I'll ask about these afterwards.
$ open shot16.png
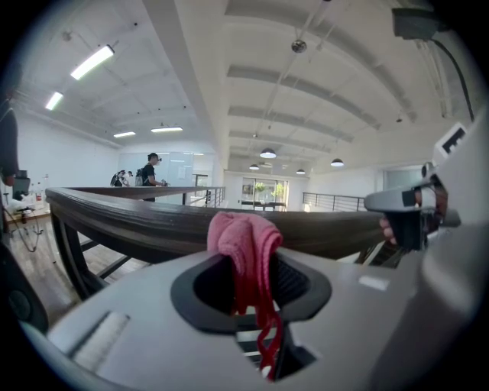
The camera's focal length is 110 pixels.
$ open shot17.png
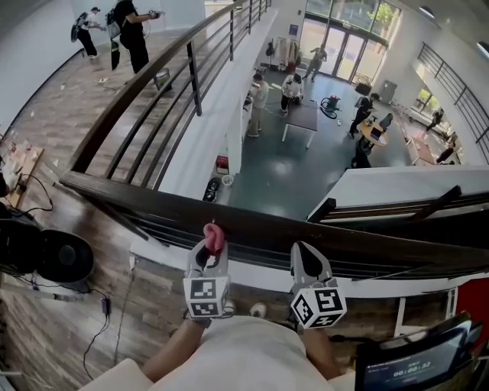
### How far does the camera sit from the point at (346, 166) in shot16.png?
About 4.35 metres.

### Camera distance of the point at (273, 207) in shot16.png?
About 7.57 metres.

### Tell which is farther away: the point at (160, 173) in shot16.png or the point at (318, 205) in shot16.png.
The point at (318, 205) in shot16.png.

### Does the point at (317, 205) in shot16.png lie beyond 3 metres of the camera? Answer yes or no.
Yes.

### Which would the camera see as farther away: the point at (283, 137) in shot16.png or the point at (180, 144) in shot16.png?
The point at (283, 137) in shot16.png.

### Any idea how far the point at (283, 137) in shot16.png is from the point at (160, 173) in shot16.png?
About 5.65 metres.

